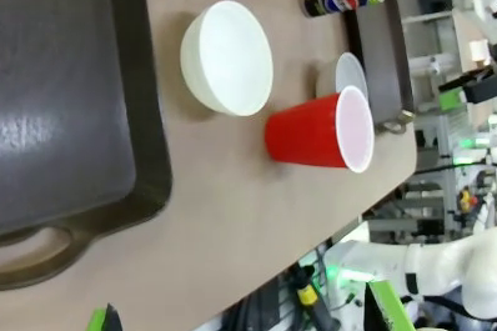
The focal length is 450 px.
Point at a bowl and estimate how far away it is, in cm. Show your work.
Position in the image: (226, 54)
Edge pixels: (227, 0), (227, 114)
Size in pixels = 114 − 0 = 114 px
True size ≈ 10.9 cm
Depth = focal length × true size ÷ size in pixels = 450 × 10.9 ÷ 114 = 43.0 cm
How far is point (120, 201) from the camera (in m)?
0.372
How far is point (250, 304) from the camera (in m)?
0.701
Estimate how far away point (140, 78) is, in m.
0.377
